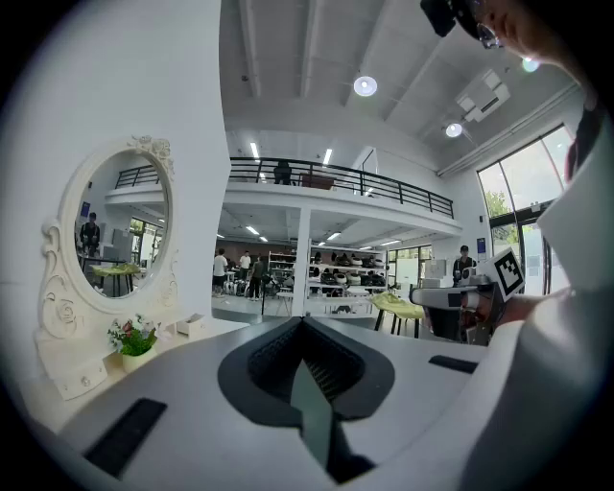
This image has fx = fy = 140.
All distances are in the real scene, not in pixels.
- The spot at pixel (x=261, y=176) and the spot at pixel (x=355, y=293): distance?
- I get 366 centimetres.
- The spot at pixel (x=333, y=222) and the drawer located at (x=190, y=325): distance?
- I get 405 centimetres.
- The spot at pixel (x=262, y=333) and the spot at pixel (x=314, y=163): distance?
- I get 393 centimetres.
- The spot at pixel (x=379, y=158) and the spot at pixel (x=301, y=299): distance?
- I get 459 centimetres.
- Does the camera see the drawer located at (x=190, y=325) at a greater distance than the spot at pixel (x=301, y=299)?
- No.
- is the spot at pixel (x=314, y=163) further away than 800 centimetres from cam
- No.
